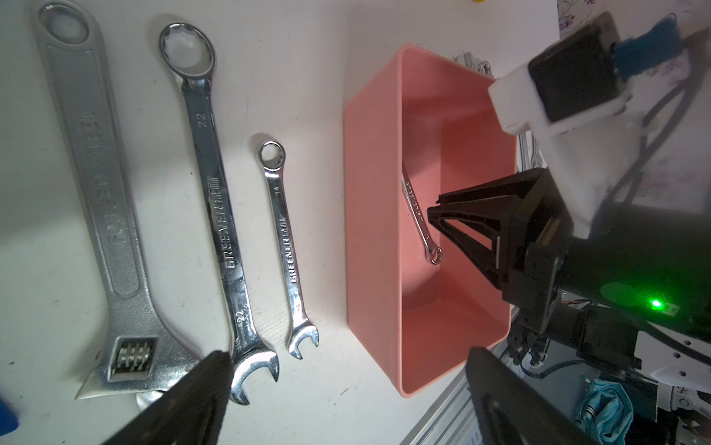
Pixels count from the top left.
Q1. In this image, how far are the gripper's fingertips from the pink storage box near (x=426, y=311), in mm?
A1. 222 millimetres

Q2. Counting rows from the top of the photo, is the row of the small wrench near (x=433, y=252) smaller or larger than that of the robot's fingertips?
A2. Smaller

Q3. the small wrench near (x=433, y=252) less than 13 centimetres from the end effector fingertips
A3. Nope

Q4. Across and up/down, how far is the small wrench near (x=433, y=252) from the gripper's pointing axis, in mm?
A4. 99 millimetres to the right; 82 millimetres down

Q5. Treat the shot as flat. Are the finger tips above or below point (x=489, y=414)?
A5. Above

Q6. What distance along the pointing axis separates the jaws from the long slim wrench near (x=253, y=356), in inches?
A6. 2.7 inches

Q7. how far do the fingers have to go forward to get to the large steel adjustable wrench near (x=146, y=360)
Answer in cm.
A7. 4.1 centimetres

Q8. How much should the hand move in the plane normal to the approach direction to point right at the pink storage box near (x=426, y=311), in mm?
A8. 88 millimetres to the right; 134 millimetres down

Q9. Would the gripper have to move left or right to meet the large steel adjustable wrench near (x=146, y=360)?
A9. Left

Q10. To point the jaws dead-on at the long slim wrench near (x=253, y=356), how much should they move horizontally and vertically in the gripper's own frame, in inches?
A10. 3.1 inches to the left; 3.6 inches down

